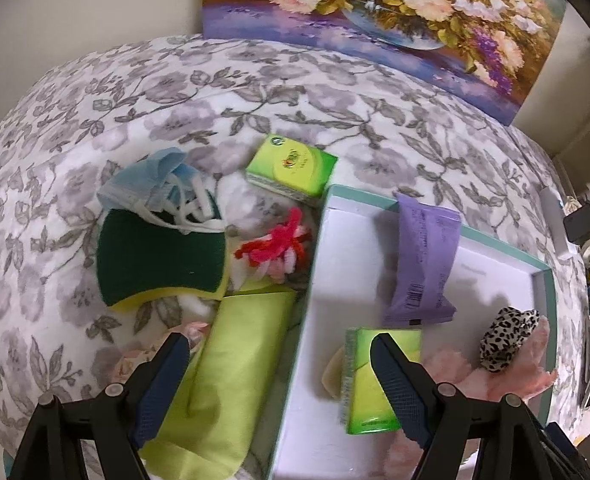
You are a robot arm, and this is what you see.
[request] Give me the range from the camera to the purple tissue pack near (424, 263).
(A) 11 cm
(B) 17 cm
(C) 4 cm
(D) 7 cm
[reply] (B) 17 cm
[request] Given the green tissue pack near (369, 395) and the blue face mask near (150, 182), return the one closer to the camera.
(A) the green tissue pack
(B) the blue face mask
[reply] (A) the green tissue pack
[request] Work out how far the green-and-yellow sponge near (160, 258) is from the camera's viewpoint.
(A) 15 cm
(B) 10 cm
[reply] (A) 15 cm
[request] Find the depth of the lime cloth near (228, 382).
(A) 6 cm
(B) 9 cm
(C) 23 cm
(D) 14 cm
[reply] (D) 14 cm
[request] Distance from the blue face mask near (150, 182) to the lime cloth near (228, 382)?
(A) 26 cm
(B) 14 cm
[reply] (B) 14 cm
[request] ok so the spot at pixel (154, 143) and the spot at pixel (249, 295), which one is further away from the camera in this shot
(A) the spot at pixel (249, 295)
(B) the spot at pixel (154, 143)
[reply] (B) the spot at pixel (154, 143)
